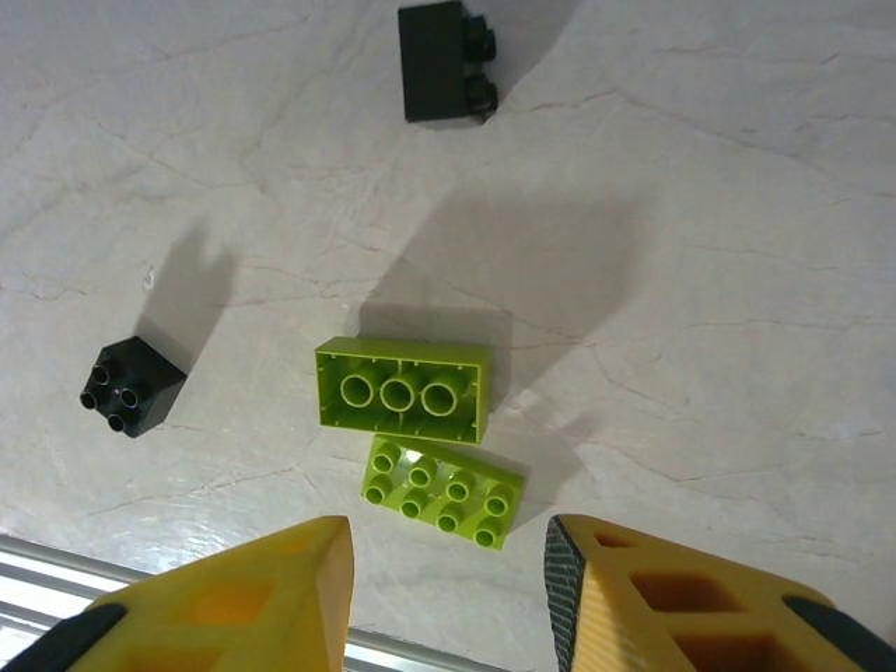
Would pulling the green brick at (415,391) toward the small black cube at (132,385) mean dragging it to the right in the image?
no
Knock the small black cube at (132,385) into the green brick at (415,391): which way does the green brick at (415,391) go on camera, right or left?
right
